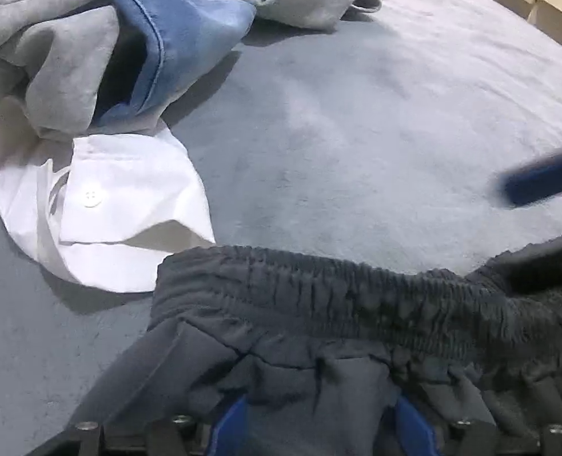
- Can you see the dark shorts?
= yep
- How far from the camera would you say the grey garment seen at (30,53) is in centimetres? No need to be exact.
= 19
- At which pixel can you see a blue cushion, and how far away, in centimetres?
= no blue cushion in this image
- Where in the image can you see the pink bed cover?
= not in view
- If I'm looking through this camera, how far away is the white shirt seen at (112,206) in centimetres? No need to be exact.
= 20
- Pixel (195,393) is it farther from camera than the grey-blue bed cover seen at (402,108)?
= nope
